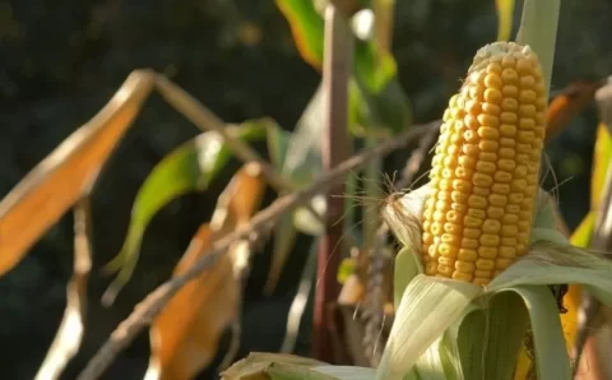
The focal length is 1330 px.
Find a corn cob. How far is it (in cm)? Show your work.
Location: (486, 167)
Endpoints: (460, 279), (511, 42)
Size in the image = √((511 − 460)² + (279 − 42)²) = 242 px
Actual size ≈ 11.6 cm
Depth = focal length × actual size / size in the image = 1330 × 11.6 / 242 = 63.8 cm
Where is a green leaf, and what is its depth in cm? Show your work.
Location: (175, 185)
Endpoints: (103, 301), (262, 119)
Size in the image = √((262 − 103)² + (301 − 119)²) = 242 px
Actual size ≈ 19.4 cm
Depth = focal length × actual size / size in the image = 1330 × 19.4 / 242 = 106.6 cm
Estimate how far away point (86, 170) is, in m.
0.952
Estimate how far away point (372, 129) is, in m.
1.033
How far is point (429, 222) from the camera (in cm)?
65.7
